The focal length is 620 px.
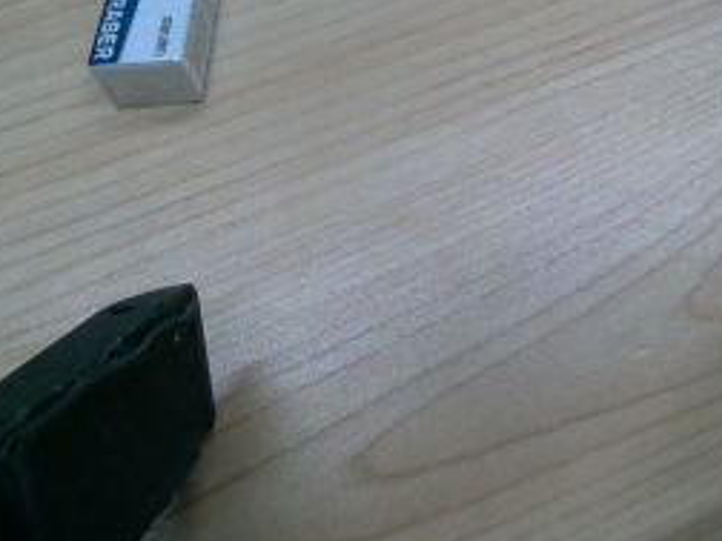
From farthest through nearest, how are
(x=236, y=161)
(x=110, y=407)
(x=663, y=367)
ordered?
(x=236, y=161), (x=663, y=367), (x=110, y=407)

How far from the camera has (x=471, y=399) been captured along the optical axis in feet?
0.316

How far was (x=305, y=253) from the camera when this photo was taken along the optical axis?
0.112 m

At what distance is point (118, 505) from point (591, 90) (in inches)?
4.22

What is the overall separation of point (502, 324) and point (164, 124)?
7.7 centimetres

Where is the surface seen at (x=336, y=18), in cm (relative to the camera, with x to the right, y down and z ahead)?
(-0.5, -5.5, 13.7)

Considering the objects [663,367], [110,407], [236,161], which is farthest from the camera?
[236,161]

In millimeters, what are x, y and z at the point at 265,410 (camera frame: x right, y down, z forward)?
(-15, 22, 100)

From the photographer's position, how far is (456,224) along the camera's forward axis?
11.0 cm

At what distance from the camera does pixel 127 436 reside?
72 mm

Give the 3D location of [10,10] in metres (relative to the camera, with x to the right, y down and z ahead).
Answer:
(-0.076, -0.057, 0.149)

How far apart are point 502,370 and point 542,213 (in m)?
0.031

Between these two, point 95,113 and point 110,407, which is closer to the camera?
point 110,407

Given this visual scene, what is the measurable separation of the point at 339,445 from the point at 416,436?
0.47 inches

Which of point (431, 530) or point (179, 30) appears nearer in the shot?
point (431, 530)

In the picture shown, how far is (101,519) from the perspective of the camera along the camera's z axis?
0.223 feet

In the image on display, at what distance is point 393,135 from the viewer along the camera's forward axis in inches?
4.76

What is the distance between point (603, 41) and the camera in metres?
0.126

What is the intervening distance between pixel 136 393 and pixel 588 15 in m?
0.116

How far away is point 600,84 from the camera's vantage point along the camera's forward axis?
12.1 cm

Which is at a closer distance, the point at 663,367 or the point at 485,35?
the point at 663,367

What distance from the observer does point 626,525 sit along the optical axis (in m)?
0.085
